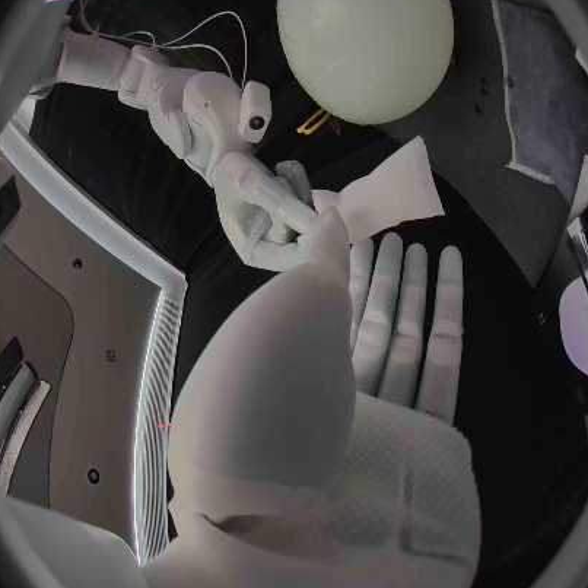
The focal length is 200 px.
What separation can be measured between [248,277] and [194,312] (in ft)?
1.716

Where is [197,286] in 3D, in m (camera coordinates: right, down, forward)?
(-0.697, -0.040, 1.344)

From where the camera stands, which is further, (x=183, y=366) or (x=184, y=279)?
(x=184, y=279)

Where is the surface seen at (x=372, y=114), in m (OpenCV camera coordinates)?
(0.074, -0.136, 0.149)

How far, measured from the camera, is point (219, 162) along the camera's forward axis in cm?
18.3

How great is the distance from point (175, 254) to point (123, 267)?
0.424 m

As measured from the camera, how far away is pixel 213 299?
1135mm

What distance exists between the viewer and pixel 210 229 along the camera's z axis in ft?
4.299

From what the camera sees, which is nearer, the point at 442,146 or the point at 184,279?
the point at 442,146

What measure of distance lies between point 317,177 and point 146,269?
129.2cm

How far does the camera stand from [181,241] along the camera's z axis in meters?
1.344

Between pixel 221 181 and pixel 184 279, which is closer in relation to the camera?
pixel 221 181

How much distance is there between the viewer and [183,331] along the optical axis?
126.0 cm

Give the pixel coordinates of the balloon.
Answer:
(368,25)

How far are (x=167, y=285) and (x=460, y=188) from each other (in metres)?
1.663

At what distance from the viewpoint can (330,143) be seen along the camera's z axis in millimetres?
835

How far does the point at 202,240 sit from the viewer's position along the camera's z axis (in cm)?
135.2

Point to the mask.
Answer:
[393,193]

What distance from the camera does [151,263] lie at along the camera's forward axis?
4.206ft
